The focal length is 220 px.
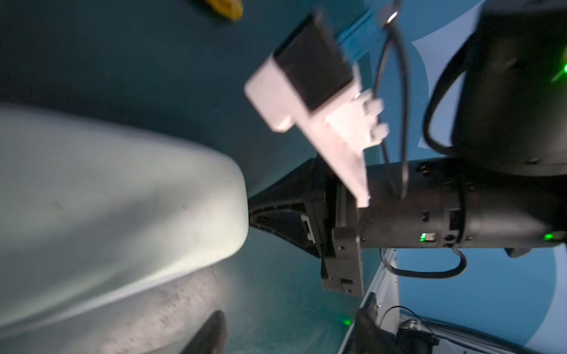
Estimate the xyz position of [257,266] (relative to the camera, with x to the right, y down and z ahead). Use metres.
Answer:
(-0.027, 0.087, 0.218)

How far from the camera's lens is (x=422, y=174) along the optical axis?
132 millimetres

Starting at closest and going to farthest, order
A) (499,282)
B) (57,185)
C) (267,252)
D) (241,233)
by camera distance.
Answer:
1. (57,185)
2. (241,233)
3. (267,252)
4. (499,282)

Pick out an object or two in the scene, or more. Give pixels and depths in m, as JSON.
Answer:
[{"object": "sleeve", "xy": [102, 208], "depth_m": 0.090}]

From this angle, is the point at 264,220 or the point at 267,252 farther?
the point at 267,252

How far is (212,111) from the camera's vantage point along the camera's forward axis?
0.180 metres

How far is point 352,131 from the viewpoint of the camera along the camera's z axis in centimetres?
11.9

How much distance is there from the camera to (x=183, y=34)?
0.535 feet

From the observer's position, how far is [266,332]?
228mm

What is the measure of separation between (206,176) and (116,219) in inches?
1.85

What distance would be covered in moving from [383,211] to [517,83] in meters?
0.077

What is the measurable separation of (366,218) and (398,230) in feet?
0.066

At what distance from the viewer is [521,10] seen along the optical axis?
0.079 m

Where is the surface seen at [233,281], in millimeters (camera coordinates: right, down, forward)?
(-46, 91, 195)

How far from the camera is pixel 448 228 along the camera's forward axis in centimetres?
12.1

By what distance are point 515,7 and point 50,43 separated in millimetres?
202

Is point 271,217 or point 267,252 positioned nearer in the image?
point 271,217

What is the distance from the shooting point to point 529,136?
84mm
